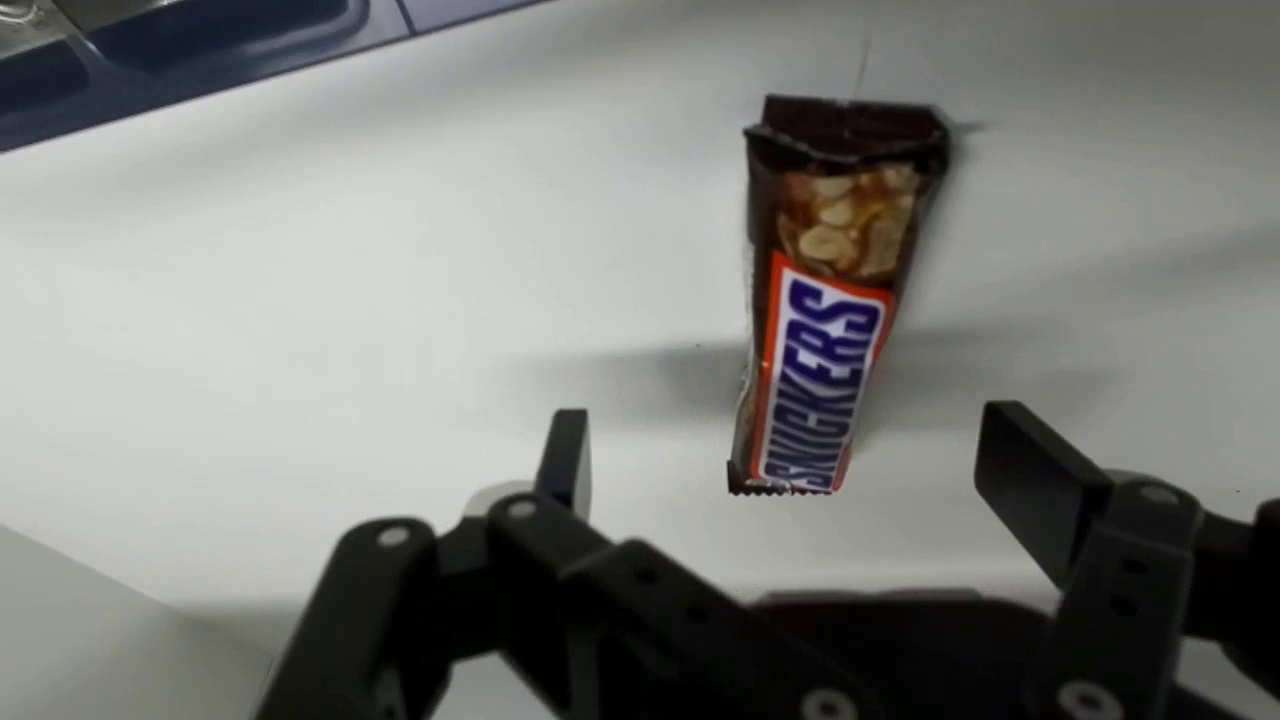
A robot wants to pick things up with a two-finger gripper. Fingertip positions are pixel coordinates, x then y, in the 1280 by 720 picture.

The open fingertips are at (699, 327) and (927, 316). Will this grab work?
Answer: Yes

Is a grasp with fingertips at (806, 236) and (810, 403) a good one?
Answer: No

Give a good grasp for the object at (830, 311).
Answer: [[701, 325], [911, 330]]

